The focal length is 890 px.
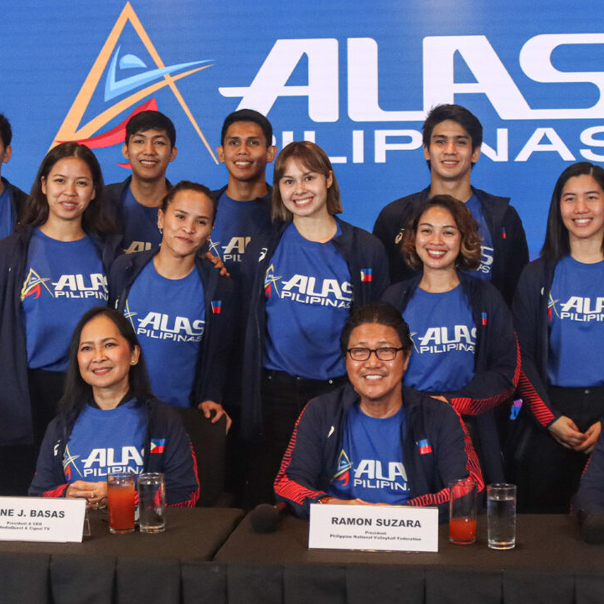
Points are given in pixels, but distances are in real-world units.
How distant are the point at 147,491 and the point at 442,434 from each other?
766 mm

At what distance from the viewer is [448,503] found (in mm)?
2082

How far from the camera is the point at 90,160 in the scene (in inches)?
122

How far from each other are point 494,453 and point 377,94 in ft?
6.68

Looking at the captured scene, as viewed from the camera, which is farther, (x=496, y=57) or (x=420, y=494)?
(x=496, y=57)

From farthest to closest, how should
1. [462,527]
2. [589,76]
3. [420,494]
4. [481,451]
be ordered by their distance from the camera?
[589,76]
[481,451]
[420,494]
[462,527]

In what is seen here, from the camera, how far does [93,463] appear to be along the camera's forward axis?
2364 millimetres

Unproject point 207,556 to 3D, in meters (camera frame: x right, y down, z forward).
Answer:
(-0.19, 0.51, 1.79)

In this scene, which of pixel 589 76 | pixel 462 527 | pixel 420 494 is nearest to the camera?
pixel 462 527

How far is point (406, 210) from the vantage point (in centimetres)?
335

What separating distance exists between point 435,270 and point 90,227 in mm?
1232

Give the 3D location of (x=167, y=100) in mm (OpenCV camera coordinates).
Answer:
(-663, -990, 4391)

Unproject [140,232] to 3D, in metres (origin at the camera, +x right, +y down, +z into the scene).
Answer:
(-0.64, -0.27, 3.52)

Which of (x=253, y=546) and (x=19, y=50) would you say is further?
(x=19, y=50)

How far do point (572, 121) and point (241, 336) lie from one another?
2.00 metres

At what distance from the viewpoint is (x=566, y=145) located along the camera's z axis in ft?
13.6

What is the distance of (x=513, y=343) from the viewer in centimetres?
280

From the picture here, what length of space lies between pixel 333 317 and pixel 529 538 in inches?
49.3

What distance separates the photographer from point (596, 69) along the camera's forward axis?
4099 mm

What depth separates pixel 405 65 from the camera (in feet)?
13.8

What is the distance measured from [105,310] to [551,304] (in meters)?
1.45

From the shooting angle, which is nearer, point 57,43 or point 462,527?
point 462,527

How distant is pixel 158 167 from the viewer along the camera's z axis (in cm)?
355
